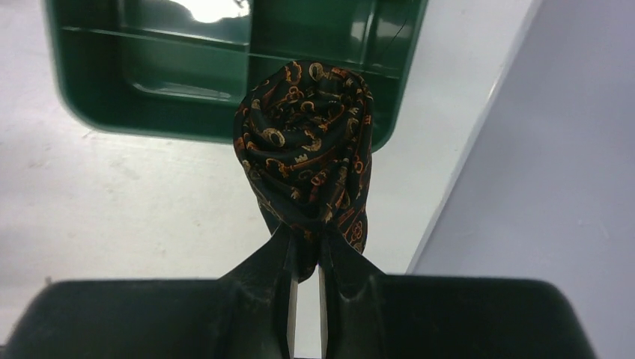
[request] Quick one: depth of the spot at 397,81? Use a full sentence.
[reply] The camera sees the spot at 397,81 at a depth of 283 millimetres.
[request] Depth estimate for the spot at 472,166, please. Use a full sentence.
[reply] In this image, the depth of the spot at 472,166 is roughly 393 millimetres.
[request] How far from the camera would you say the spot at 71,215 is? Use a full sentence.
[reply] The image puts the spot at 71,215 at a depth of 340 millimetres.
